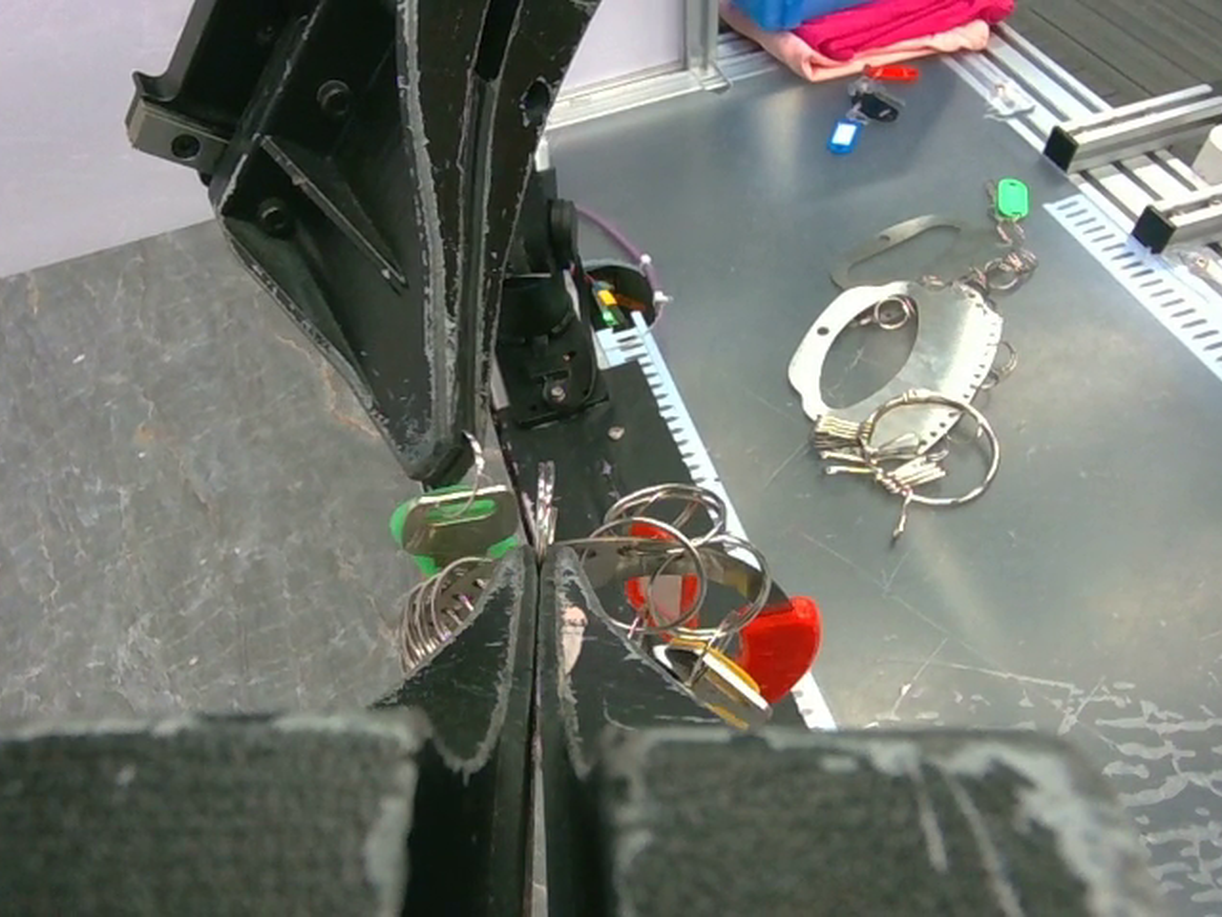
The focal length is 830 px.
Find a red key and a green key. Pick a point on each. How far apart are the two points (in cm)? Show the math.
Red key: pixel (774, 648), depth: about 16.5 cm
Green key: pixel (453, 528), depth: about 16.7 cm
Gap across the image: about 6.9 cm
Depth gap = 16.7 - 16.5 = 0.2 cm
Distance = sqrt(gap across the image^2 + depth gap^2) = sqrt(6.9^2 + 0.2^2) = 6.9 cm
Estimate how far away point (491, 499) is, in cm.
16.6
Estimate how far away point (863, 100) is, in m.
0.76
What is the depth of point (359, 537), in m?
0.56
